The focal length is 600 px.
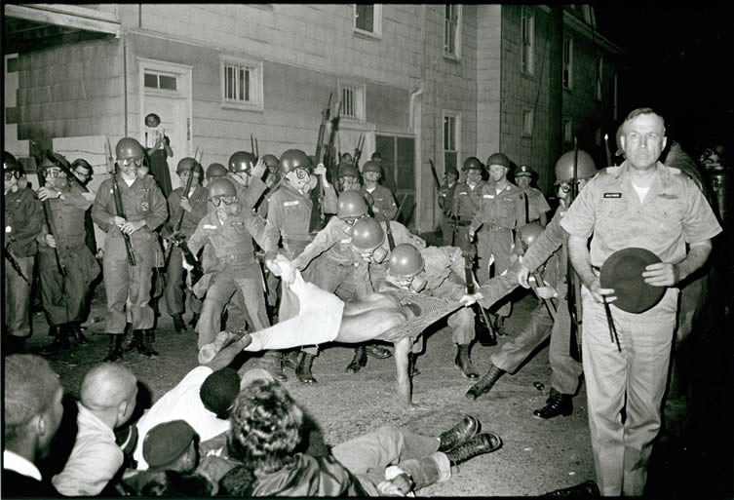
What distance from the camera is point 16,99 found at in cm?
1117

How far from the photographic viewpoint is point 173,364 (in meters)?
6.65

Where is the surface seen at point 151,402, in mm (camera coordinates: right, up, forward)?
(-1999, -1411, 5551)

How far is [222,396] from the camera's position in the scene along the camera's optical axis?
336 cm

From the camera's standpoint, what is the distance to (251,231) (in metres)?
6.80

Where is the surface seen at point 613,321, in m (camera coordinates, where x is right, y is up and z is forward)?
(1.46, -0.42, 3.54)

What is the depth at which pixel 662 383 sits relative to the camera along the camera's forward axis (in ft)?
11.6

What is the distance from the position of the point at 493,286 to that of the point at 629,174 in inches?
68.7

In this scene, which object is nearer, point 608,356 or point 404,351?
point 608,356

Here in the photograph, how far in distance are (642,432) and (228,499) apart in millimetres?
2439

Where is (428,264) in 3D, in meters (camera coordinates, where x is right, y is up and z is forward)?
(0.62, -0.15, 6.04)

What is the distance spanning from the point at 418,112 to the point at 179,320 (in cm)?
1084

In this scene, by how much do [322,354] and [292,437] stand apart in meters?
4.65

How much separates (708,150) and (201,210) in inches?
262

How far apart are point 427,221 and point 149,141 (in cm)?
917

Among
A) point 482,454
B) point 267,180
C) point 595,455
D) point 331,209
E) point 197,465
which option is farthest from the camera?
point 267,180

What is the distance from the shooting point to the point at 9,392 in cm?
270

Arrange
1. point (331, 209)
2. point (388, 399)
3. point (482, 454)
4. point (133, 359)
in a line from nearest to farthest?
point (482, 454)
point (388, 399)
point (133, 359)
point (331, 209)

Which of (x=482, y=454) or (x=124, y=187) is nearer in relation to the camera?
(x=482, y=454)

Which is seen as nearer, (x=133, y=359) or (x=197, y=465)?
(x=197, y=465)

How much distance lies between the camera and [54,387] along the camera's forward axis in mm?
2762

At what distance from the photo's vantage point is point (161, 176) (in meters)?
10.4

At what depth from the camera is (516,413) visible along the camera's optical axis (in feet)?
17.3
